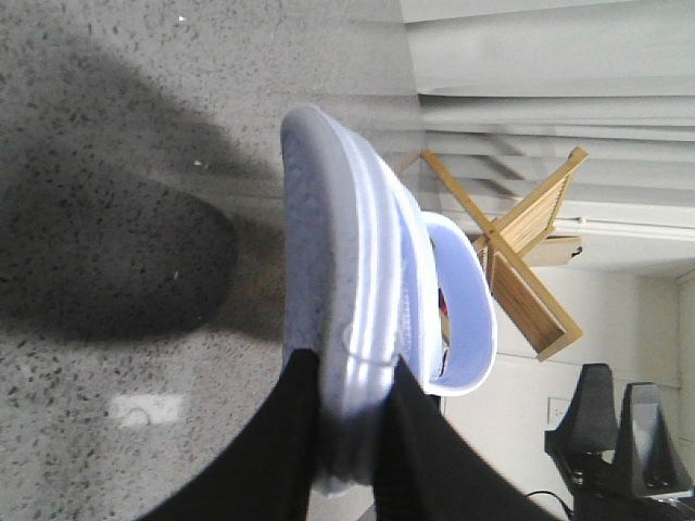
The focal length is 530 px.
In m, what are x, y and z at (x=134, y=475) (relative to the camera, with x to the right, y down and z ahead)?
(-0.088, 0.098, 0.223)

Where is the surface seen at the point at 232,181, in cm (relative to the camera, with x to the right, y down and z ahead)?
(-6.1, -3.0, 28.2)

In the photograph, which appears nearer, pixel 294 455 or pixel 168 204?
pixel 294 455

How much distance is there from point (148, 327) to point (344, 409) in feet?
0.509

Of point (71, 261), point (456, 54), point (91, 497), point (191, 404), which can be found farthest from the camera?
point (456, 54)

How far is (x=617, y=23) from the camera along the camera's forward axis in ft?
2.244

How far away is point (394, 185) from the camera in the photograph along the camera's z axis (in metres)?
0.148

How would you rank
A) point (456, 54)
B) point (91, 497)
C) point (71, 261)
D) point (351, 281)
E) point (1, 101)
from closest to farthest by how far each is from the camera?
point (351, 281) → point (1, 101) → point (71, 261) → point (91, 497) → point (456, 54)

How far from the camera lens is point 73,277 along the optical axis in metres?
0.180

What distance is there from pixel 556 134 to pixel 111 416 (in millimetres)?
957

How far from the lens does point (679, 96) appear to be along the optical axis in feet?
2.648

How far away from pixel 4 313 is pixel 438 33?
702mm

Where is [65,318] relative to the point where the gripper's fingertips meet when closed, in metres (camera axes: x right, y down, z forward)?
(-0.093, -0.007, 0.063)

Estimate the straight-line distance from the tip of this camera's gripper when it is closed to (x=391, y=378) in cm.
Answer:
2.1

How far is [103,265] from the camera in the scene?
0.635 feet

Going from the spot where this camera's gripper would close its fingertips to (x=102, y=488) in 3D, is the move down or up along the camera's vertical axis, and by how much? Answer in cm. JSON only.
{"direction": "down", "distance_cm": 6.2}

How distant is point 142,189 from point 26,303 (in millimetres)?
64

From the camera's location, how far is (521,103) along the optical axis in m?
0.911

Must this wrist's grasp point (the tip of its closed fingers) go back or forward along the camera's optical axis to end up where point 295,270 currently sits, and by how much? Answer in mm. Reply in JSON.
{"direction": "forward", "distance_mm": 22}

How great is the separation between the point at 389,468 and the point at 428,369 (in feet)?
0.197

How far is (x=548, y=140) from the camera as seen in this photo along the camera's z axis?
1.019 metres

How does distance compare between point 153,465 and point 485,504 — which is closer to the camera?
point 485,504

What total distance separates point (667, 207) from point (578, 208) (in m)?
0.183

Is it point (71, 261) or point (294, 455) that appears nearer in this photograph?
point (294, 455)

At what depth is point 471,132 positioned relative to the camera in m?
1.040

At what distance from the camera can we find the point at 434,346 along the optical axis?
15.3cm

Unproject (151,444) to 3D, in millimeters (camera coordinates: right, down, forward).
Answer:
(-85, 89, 233)
